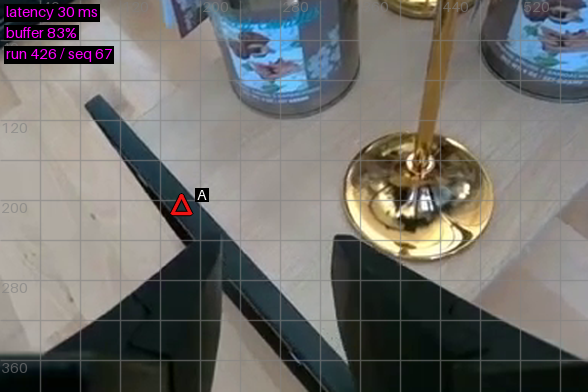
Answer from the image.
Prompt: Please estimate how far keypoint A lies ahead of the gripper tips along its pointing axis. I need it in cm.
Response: 10.1 cm.

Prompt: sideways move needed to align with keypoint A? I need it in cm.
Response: 3.5 cm left.

